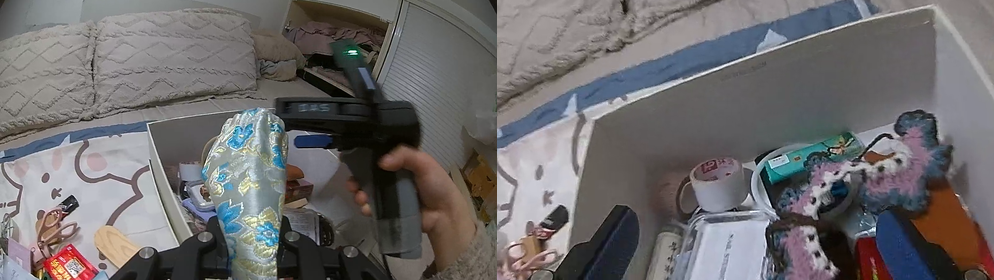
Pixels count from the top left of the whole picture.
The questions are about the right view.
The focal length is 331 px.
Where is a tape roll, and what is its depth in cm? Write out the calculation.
Position in the image: (719, 183)
Edges: (706, 160), (715, 212)
Apparent size = √((715 - 706)² + (212 - 160)²) = 53 px
Physical size ≈ 4.5 cm
Depth = focal length · physical size / apparent size = 331 · 4.5 / 53 = 28.1 cm
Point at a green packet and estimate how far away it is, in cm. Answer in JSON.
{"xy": [789, 163], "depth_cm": 26.0}
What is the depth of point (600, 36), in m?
0.559
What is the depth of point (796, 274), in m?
0.183
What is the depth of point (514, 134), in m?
0.487
